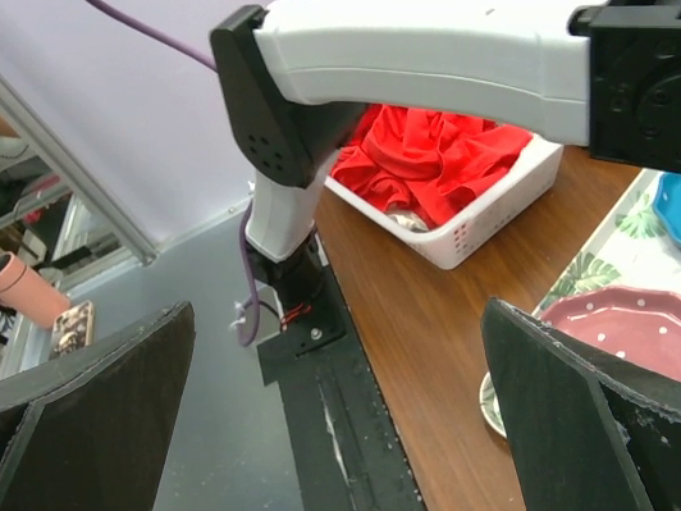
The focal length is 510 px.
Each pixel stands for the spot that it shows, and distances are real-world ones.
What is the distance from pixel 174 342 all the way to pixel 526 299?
48.7 centimetres

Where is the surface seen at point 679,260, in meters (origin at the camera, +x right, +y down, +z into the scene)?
(0.343, 0.005, 0.504)

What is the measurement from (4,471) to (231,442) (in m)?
0.543

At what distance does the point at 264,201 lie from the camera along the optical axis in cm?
47.3

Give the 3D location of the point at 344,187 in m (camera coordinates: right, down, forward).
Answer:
(0.006, -0.092, 0.682)

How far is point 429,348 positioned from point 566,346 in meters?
0.467

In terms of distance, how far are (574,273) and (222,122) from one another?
1.844ft

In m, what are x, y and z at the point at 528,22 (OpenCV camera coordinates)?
(0.067, -0.083, 0.176)

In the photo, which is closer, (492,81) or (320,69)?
(492,81)

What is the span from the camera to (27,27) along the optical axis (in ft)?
2.116

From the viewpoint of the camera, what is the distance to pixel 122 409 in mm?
101

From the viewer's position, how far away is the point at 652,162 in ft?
0.580

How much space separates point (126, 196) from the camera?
32.78 inches

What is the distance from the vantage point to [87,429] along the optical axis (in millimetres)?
88

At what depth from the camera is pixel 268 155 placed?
343 millimetres

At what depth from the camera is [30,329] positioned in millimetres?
881

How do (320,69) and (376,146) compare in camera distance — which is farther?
(376,146)

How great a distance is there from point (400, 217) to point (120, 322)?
0.480 meters

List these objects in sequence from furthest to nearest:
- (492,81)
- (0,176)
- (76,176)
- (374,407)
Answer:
(0,176), (76,176), (374,407), (492,81)

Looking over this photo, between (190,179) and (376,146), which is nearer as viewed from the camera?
(376,146)

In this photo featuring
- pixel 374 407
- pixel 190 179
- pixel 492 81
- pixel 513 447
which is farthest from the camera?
pixel 190 179

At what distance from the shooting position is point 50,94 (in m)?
0.702

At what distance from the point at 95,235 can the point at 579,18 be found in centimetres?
115.8
